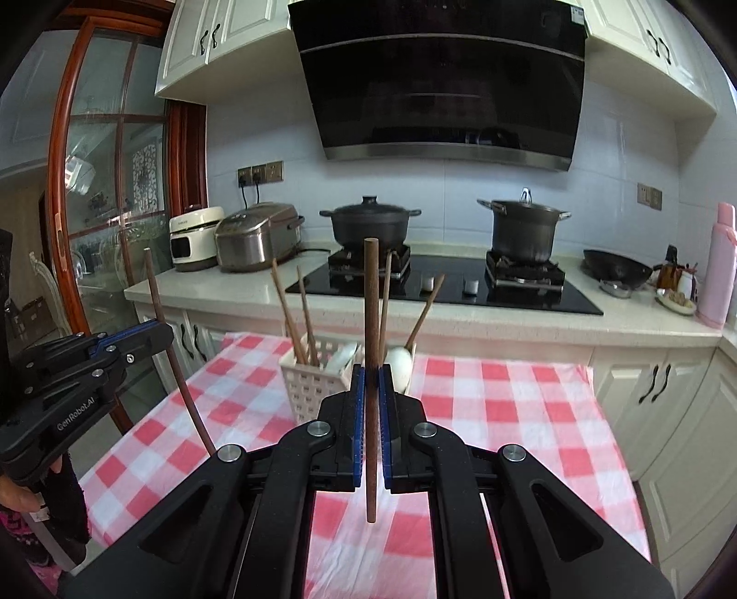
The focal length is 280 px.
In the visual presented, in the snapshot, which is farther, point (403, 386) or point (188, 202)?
point (188, 202)

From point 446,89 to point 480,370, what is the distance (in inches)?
31.62

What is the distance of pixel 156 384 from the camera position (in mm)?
1472

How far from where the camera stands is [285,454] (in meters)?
0.067

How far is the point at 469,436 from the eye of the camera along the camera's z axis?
0.372 m

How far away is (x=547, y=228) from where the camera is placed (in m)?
0.632

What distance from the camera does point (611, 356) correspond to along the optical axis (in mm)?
485

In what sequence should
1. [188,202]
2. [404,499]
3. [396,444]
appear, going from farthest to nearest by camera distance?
[188,202] → [404,499] → [396,444]

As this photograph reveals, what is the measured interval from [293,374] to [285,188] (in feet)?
3.432

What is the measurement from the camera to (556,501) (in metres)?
0.045

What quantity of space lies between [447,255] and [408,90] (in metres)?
0.600

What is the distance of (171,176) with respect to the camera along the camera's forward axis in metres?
1.060

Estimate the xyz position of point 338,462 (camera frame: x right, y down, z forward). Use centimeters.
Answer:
(-0.9, 4.3, 6.8)

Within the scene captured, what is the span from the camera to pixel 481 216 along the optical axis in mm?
986

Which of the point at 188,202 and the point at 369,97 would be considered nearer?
the point at 369,97

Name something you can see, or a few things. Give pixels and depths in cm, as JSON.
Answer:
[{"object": "cream slotted basket", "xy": [313, 392], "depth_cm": 31.7}]

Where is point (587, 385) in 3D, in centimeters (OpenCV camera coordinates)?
(43.8, 16.2, 43.2)

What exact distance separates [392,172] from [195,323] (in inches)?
34.74
